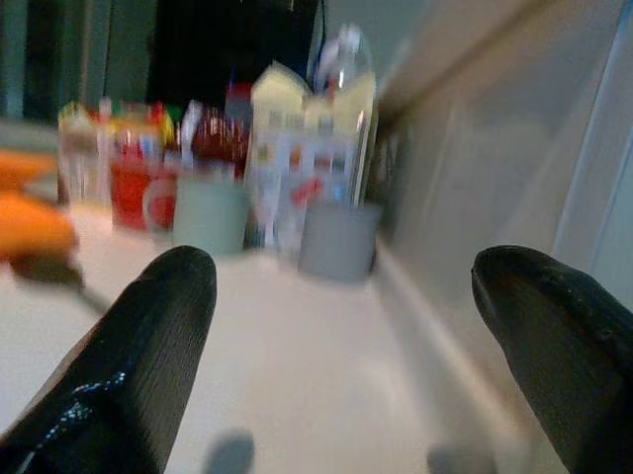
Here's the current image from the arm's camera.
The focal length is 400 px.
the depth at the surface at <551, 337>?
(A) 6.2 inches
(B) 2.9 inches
B
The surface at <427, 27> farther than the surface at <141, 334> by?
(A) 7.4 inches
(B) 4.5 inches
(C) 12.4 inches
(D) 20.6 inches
A
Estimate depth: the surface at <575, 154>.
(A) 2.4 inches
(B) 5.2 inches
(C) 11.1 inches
B
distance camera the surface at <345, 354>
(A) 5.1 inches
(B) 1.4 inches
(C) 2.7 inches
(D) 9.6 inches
D
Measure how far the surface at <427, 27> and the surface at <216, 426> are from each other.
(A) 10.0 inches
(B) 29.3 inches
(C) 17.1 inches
A
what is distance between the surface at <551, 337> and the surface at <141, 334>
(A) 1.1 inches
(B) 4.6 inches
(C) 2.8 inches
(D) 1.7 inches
C
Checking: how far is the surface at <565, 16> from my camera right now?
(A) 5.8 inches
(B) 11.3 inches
A
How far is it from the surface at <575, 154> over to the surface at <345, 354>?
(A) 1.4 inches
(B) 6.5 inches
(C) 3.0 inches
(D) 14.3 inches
B
